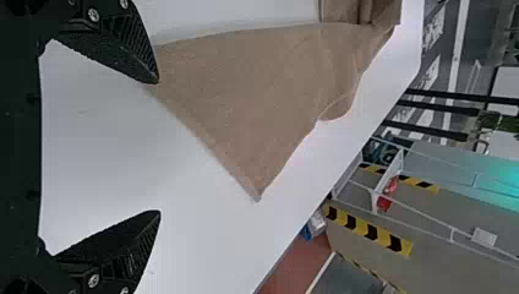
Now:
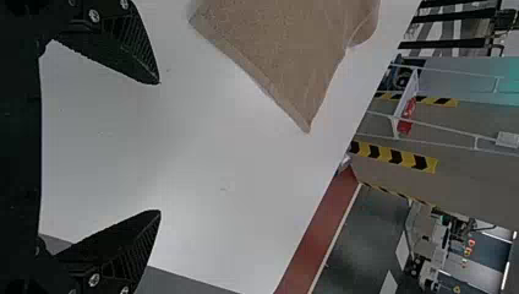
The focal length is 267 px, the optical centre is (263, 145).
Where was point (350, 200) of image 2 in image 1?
[320, 268]
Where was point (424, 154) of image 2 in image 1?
[399, 236]
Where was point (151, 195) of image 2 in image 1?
hidden
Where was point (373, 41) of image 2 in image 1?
[351, 117]
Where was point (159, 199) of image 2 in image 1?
hidden
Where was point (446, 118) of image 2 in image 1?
[426, 203]
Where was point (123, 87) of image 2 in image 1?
hidden
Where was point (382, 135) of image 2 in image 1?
[361, 207]
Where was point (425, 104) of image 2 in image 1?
[406, 185]
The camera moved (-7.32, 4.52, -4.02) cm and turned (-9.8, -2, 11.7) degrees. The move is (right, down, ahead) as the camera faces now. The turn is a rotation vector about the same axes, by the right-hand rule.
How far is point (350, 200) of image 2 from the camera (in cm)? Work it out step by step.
Same point in image 1: (320, 268)
Lens distortion: small
Without the rotation = (320, 268) rotated by (9.8, 2, -11.7) degrees = (344, 203)
Shift in x = 344 - 350 = -6 px, too small to triangulate
Depth by eye ≈ 315.6 cm
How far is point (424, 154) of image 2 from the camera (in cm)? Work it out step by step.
Same point in image 1: (399, 236)
Lens distortion: small
Without the rotation = (399, 236) rotated by (9.8, 2, -11.7) degrees = (417, 159)
Shift in x = 417 - 424 = -7 px, too small to triangulate
Depth by eye ≈ 218.1 cm
